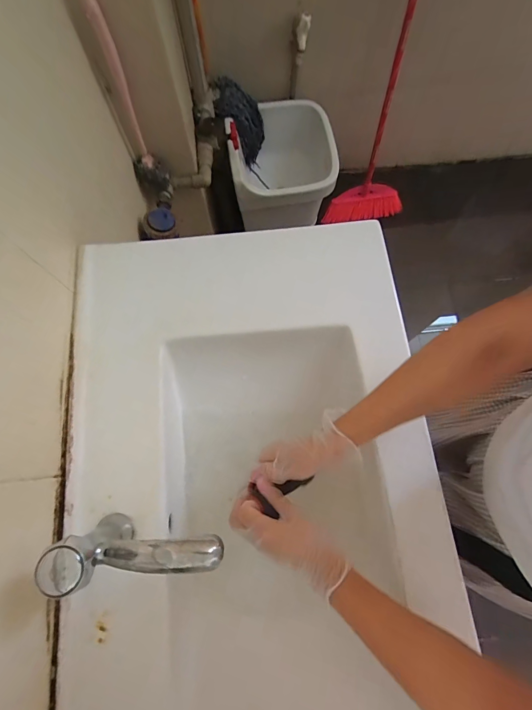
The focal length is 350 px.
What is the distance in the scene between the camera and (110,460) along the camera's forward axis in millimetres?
453

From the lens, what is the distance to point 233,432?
0.525m

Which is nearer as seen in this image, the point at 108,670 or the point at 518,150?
the point at 108,670

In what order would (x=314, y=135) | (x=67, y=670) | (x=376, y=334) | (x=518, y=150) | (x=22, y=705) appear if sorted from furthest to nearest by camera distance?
(x=518, y=150) > (x=314, y=135) > (x=376, y=334) > (x=67, y=670) > (x=22, y=705)

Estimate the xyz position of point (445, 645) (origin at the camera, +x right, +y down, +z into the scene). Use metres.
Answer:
(0.155, 0.251, 0.301)

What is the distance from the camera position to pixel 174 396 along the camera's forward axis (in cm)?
50.5

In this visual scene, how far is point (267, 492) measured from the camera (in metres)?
0.420

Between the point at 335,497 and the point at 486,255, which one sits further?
the point at 486,255

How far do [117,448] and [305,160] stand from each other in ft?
3.816

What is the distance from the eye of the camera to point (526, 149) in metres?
1.443

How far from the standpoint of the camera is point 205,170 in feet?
2.940

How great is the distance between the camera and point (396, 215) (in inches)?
55.68

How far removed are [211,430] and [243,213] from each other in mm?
815

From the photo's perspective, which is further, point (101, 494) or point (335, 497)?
point (335, 497)

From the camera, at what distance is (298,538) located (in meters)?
0.395

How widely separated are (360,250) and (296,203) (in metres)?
0.576

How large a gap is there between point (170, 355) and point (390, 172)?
1.401 meters

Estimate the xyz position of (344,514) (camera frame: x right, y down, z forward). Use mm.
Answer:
(108, 221, 479)

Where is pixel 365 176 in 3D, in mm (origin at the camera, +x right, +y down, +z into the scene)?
(397, -707, 1374)

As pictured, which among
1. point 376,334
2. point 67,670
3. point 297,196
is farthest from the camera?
point 297,196

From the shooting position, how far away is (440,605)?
0.384 meters

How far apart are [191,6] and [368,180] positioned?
2.936 ft

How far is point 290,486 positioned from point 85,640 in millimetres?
275
